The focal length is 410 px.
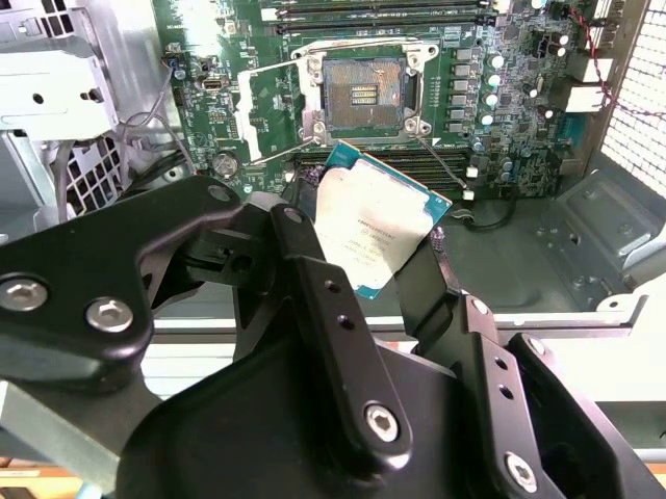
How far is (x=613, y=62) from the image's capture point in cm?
26.3

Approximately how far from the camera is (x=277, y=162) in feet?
1.107

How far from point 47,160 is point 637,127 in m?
0.369

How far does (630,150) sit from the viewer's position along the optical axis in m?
0.256

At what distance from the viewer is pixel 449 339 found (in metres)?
0.111

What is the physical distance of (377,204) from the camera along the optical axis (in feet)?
0.468

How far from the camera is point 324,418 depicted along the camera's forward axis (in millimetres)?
66

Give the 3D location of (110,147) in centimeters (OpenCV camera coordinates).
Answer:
(-18.0, -8.1, 33.2)

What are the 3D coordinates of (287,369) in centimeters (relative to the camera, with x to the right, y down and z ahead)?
(-0.8, 2.2, 7.2)

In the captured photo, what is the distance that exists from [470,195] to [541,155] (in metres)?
0.066

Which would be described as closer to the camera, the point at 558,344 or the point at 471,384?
the point at 471,384

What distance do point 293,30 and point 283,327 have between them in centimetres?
25.3

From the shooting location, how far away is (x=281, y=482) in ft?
0.185

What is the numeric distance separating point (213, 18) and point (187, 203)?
0.780 feet

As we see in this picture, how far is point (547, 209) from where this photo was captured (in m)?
0.307

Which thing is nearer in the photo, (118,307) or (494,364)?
(118,307)

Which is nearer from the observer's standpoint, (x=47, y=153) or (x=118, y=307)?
(x=118, y=307)

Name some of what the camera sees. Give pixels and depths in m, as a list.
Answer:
- cpu [372, 231]: 0.147 m
